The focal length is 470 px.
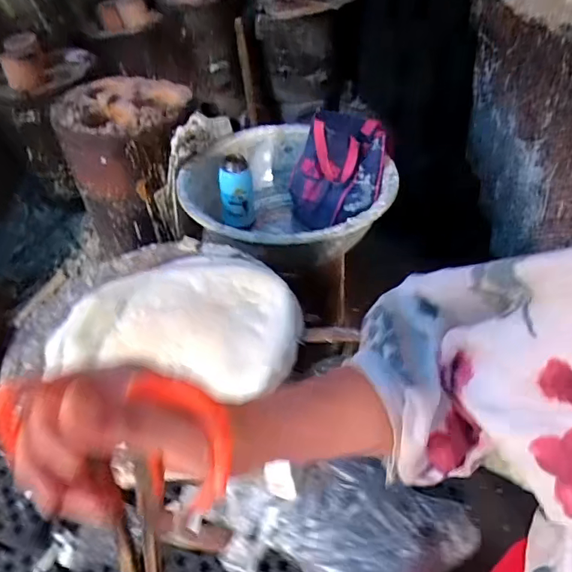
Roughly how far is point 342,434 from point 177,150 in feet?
2.982

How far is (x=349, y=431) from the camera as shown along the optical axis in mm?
307

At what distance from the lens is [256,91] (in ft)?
7.163

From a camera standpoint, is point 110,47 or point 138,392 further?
point 110,47

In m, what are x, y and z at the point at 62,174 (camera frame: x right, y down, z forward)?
(-0.710, -0.354, 1.504)

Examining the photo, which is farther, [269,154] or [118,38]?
[118,38]

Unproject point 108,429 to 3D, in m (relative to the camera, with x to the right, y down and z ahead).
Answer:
(-0.073, 0.059, 0.195)

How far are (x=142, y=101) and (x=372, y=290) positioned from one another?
129.7 centimetres

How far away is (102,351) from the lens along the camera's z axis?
0.693 meters

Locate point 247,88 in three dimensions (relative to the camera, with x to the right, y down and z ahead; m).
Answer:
(-0.175, -0.895, 2.143)

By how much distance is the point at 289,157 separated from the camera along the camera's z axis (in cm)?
131.1

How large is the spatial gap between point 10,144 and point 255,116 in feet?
3.624

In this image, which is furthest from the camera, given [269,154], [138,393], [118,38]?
[118,38]

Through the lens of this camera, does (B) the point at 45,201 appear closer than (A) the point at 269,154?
No

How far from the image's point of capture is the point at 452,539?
62.2cm

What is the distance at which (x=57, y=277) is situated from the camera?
4.532 feet

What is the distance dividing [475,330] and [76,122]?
113.8 cm

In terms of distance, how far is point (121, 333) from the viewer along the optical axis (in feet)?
2.342

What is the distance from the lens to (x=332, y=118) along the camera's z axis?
3.685 feet

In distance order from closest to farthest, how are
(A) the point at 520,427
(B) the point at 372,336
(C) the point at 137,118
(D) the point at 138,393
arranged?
(D) the point at 138,393, (A) the point at 520,427, (B) the point at 372,336, (C) the point at 137,118

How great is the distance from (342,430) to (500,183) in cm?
166.4

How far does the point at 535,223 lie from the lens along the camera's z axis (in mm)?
1484

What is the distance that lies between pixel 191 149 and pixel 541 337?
100.4cm
